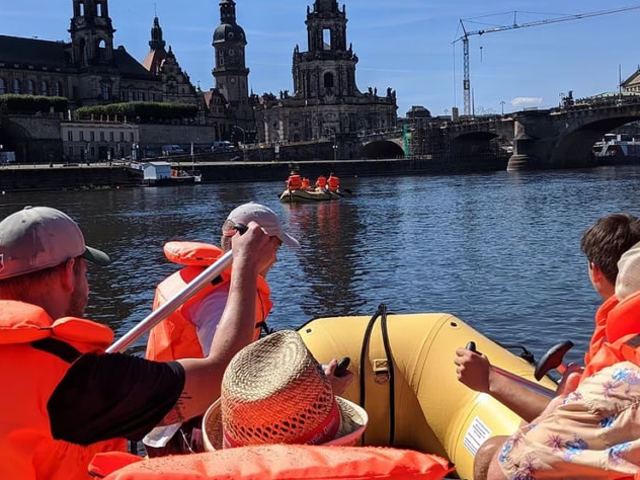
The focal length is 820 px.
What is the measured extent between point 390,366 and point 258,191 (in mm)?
51882

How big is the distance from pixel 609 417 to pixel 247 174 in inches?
2886

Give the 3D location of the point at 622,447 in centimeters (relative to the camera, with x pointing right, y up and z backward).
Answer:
(85, -59, -239)

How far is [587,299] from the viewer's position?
13254 millimetres

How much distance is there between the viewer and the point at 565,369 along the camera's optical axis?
4.47m

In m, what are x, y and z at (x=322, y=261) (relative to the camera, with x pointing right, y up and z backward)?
(0.05, -0.51, -19.37)

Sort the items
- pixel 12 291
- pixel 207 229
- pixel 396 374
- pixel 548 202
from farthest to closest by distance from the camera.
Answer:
pixel 548 202 > pixel 207 229 > pixel 396 374 > pixel 12 291

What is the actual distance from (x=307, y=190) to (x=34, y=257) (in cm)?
4048

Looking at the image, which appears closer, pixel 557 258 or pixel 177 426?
pixel 177 426

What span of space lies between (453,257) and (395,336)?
14492 mm

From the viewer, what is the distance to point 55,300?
9.21 ft

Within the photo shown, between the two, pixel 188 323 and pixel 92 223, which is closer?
pixel 188 323

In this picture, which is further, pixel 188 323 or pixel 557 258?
pixel 557 258

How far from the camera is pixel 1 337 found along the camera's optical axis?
2274mm

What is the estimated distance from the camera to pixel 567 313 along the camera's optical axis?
1226 cm

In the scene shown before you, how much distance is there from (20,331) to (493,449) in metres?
1.67

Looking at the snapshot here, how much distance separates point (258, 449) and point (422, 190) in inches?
1988

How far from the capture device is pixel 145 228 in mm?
29197

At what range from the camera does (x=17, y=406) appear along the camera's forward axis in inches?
90.2

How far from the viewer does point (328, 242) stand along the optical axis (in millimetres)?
23470

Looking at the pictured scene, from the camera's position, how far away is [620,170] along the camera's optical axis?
7355cm

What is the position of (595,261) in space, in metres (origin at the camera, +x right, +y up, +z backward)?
(1.15, -0.09, -3.50)

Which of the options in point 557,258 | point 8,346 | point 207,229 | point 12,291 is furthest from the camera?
point 207,229
